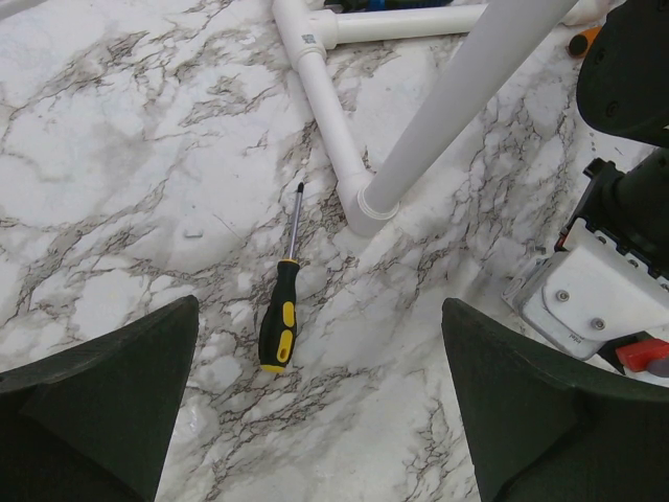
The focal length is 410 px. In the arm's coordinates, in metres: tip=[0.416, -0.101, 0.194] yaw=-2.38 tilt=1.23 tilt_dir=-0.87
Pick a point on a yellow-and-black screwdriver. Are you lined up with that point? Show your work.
Yellow-and-black screwdriver: at (279, 323)
Spot straight below the gripper: (288, 356)
Offset right in the image ≈ -0.008 m
Offset up in the image ≈ 0.022 m
Image right, in the arm's axes = (cos(yaw), sin(yaw)) = (cos(-2.38), sin(-2.38)) = (-0.724, -0.690)
Image up, in the arm's axes = (-sin(yaw), cos(yaw)) = (0.690, -0.724)
Move = offset right × image right + offset up × image up = -0.008 × (-0.724, -0.690) + 0.022 × (0.690, -0.724) = (0.021, -0.010) m
New position = tip + move = (0.416, -0.101) + (0.021, -0.010) = (0.437, -0.111) m
Distance to move = √(0.021² + (-0.010)²) = 0.023 m
Lined up (within 0.02 m)? 0.023 ≥ 0.02, so no
